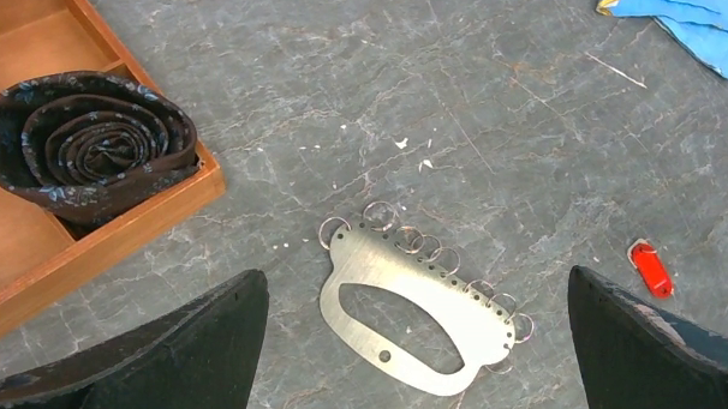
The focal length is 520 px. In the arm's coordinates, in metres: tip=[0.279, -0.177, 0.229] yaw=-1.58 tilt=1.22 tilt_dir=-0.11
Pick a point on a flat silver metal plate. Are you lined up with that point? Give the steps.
Flat silver metal plate: at (416, 305)
Spot straight below the gripper: (329, 345)
Gap right in the image: about 0.060 m
Gap up in the image: about 0.030 m
Image right, in the arm's axes = (cos(yaw), sin(yaw)) = (cos(-1.58), sin(-1.58)) = (-0.009, -1.000)
Image up, in the arm's axes = (-sin(yaw), cos(yaw)) = (1.000, -0.009)
Move = gap right * image right + gap up * image up = 0.060 * (-0.009, -1.000) + 0.030 * (1.000, -0.009) = (0.029, -0.060) m
New position = tip + move = (0.279, -0.177) + (0.029, -0.060) = (0.308, -0.237) m
Length of the move = sqrt(0.029^2 + (-0.060)^2) = 0.067 m
Lined up (within 0.02 m)? 0.067 >= 0.02, so no
